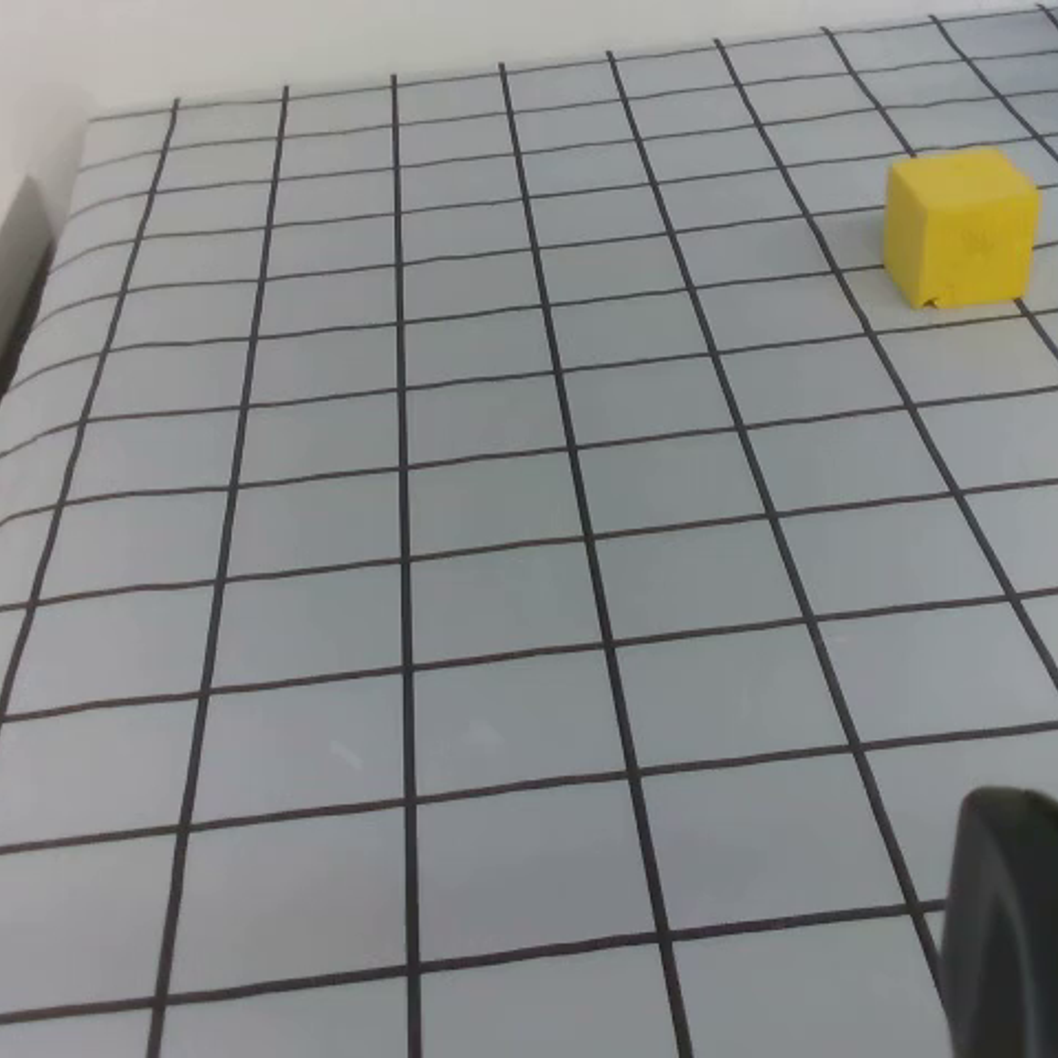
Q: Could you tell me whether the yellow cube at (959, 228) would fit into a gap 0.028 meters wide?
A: No
